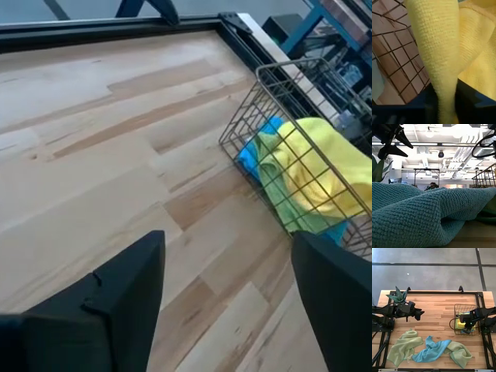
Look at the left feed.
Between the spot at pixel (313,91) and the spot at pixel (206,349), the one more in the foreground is the spot at pixel (206,349).
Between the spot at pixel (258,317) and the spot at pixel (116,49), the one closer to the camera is the spot at pixel (258,317).
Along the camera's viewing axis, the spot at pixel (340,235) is 47.4 centimeters out.
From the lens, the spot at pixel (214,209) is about 39.7 centimeters away.
